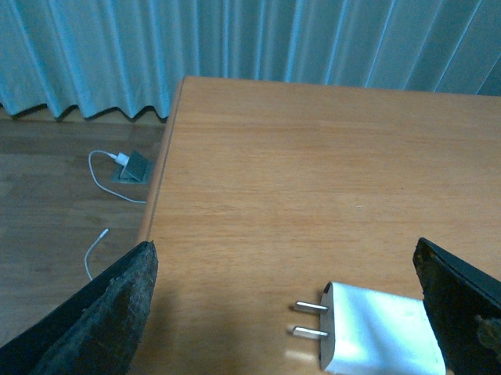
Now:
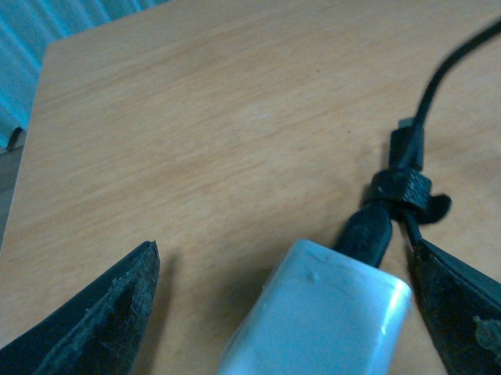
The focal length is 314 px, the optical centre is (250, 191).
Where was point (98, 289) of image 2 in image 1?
on the gripper
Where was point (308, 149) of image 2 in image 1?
[391, 244]
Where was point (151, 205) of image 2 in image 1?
[271, 238]
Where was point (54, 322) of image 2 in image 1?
on the gripper
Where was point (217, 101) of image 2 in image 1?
[324, 180]
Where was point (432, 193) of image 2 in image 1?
hidden
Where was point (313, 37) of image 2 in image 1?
[401, 160]
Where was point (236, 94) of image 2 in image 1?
[339, 181]
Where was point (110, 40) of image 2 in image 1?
[238, 94]
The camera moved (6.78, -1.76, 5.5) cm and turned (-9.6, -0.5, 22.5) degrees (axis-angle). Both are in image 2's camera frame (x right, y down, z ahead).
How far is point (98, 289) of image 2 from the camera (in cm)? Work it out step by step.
Same point in image 1: it moves with the camera, so can't triangulate
Depth by eye ≈ 7.5 cm
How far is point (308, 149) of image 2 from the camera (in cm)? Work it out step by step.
Same point in image 1: (391, 244)
Lens distortion: small
Corrected for the turn = (391, 244) rotated by (9.6, 0.5, -22.5) degrees = (394, 134)
Disparity in x = 394 - 308 = 86 px
Pixels from centre = 394 - 250 = 144 px
Depth = (focal length · move right - pixels from centre · move ahead) / disparity = (314 · 6.78 - 144 · 5.5) / 86 = (2128.92 - 792) / 86 = 1336.92 / 86 = 15.5 cm
